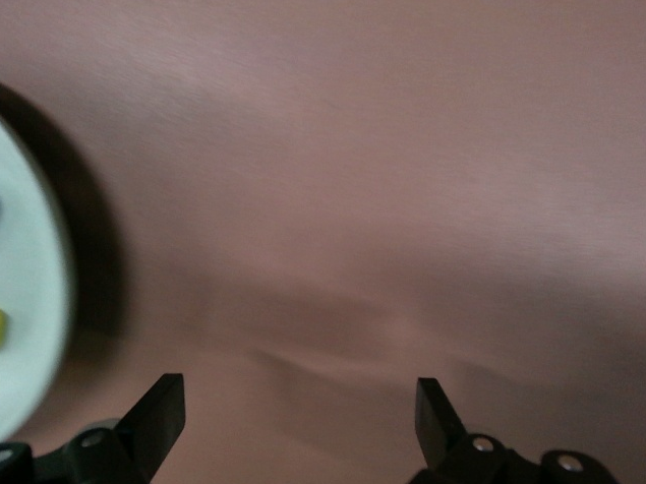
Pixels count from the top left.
pixel x=303, y=54 distance to camera: 6.7 in
direct distance pixel x=325, y=422–pixel x=134, y=150: 6.3 in
sensor-to-pixel x=483, y=388 distance: 7.5 in
lens-to-pixel x=372, y=141 distance: 6.9 in
pixel x=325, y=422 z distance from camera: 7.8 in
depth of pixel x=134, y=150: 7.1 in
distance from camera to pixel x=450, y=295: 7.3 in
